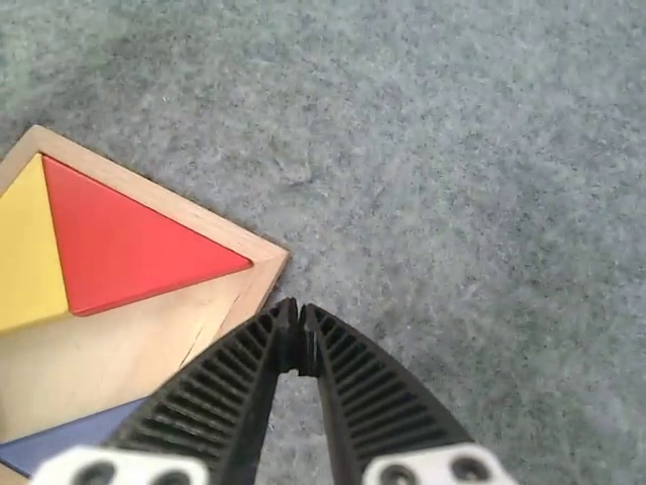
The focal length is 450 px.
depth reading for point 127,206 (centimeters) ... 18.4
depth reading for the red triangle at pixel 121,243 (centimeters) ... 17.9
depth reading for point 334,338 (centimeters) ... 11.7
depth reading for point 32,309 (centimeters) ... 17.0
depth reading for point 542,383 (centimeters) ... 18.6
